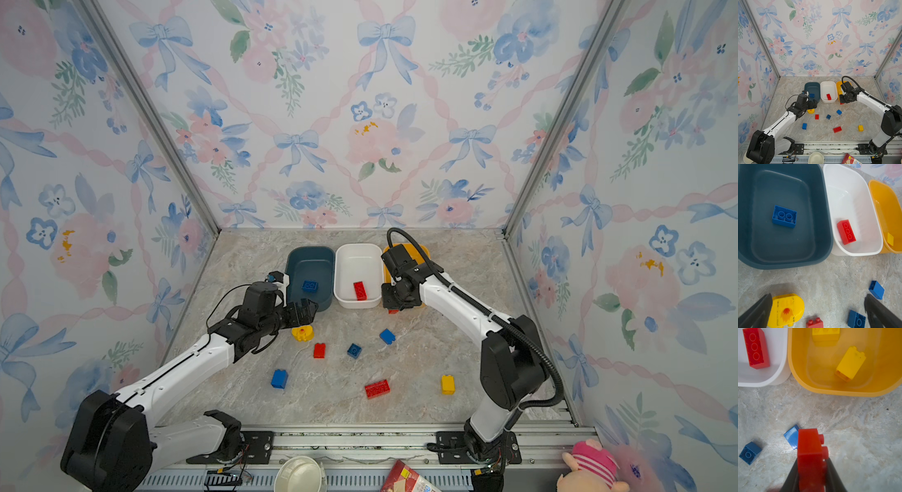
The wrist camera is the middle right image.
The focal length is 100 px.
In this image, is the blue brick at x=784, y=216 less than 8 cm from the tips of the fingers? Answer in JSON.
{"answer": false}
